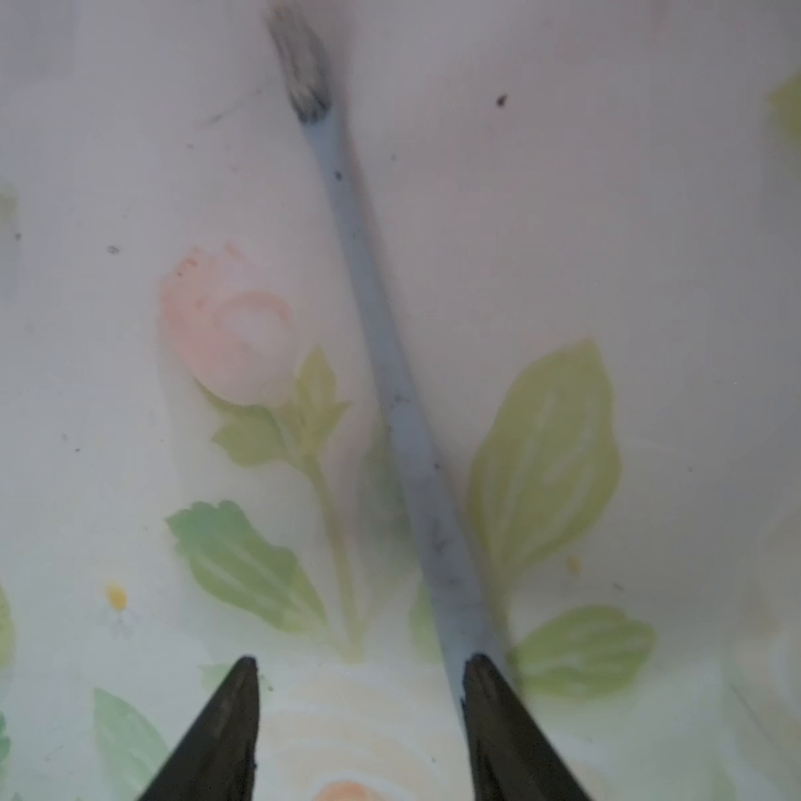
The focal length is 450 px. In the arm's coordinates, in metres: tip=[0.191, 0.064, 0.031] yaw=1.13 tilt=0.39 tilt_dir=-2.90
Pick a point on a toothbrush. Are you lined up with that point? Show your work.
Toothbrush: pixel (446, 543)
Going straight down, the gripper lands at: (388, 602)
Error right in the picture ~ 0.014 m
Error up in the picture ~ 0.017 m
Picture right, in the arm's axes = (cos(yaw), sin(yaw)) = (cos(1.13), sin(1.13)) = (0.427, 0.904)
Picture up, in the arm's axes = (-sin(yaw), cos(yaw)) = (-0.904, 0.427)
Move = error right * picture right + error up * picture up = 0.014 * (0.427, 0.904) + 0.017 * (-0.904, 0.427) = (-0.009, 0.020) m
New position = tip + move = (0.191, 0.064) + (-0.009, 0.020) = (0.182, 0.084) m
Distance to move = sqrt((-0.009)**2 + 0.020**2) = 0.022 m
Lined up (within 0.02 m)? 0.022 >= 0.02, so no
